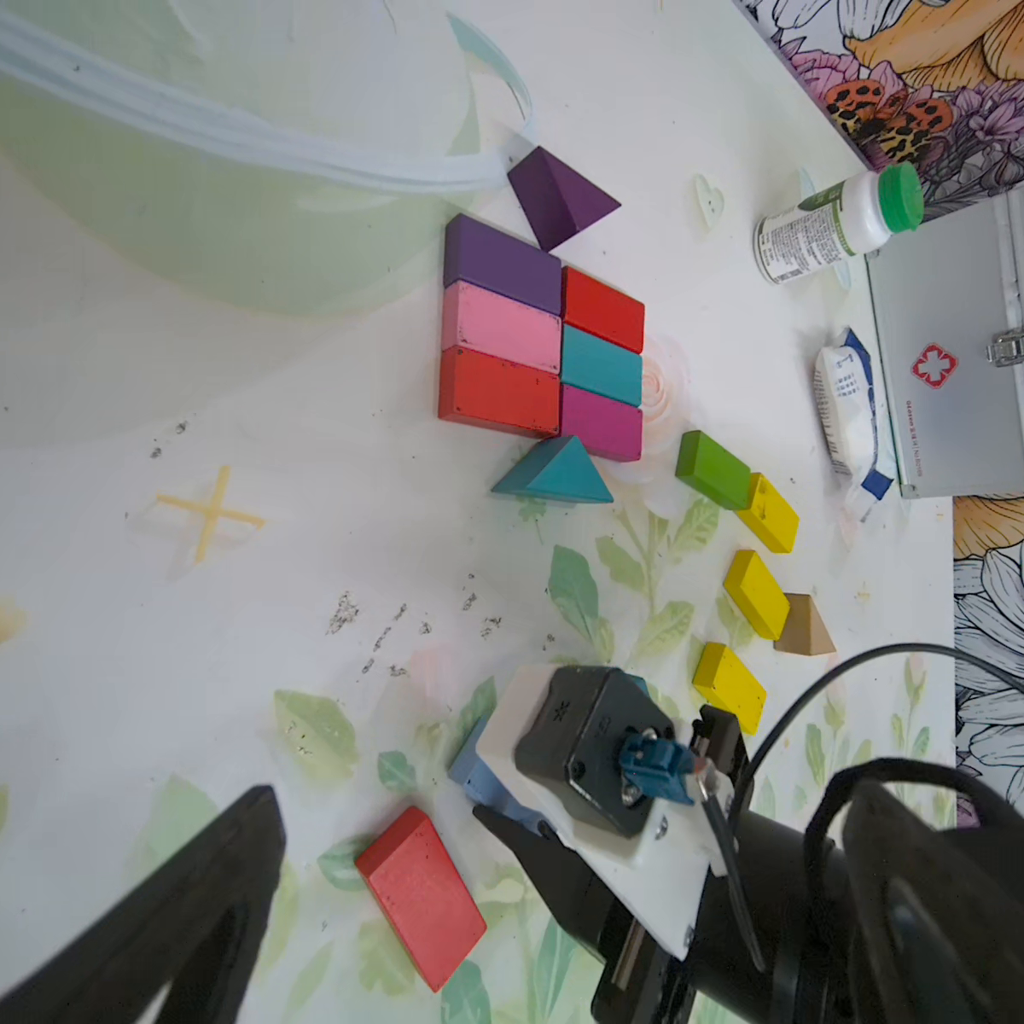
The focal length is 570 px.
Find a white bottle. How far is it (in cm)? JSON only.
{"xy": [853, 215], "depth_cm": 39.4}
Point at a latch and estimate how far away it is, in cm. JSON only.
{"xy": [1018, 346], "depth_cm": 51.1}
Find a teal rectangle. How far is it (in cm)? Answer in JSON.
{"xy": [602, 368], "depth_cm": 31.7}
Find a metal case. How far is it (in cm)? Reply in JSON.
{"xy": [990, 300], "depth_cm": 52.0}
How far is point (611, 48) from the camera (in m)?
0.358
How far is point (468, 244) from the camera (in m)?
0.266
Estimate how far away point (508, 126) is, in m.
0.303
